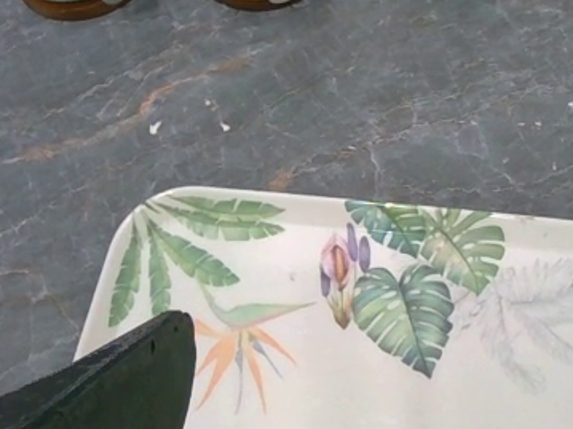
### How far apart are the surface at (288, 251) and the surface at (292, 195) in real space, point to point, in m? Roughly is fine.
My estimate is 0.04 metres.

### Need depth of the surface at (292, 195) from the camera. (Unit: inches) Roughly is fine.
I'd say 17 inches.

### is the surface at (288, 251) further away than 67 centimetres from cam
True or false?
false

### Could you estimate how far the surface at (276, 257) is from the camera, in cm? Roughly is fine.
41 centimetres, roughly.

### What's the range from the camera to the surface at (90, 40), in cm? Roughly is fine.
Looks like 52 centimetres.

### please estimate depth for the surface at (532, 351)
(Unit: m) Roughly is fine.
The depth is 0.35 metres.

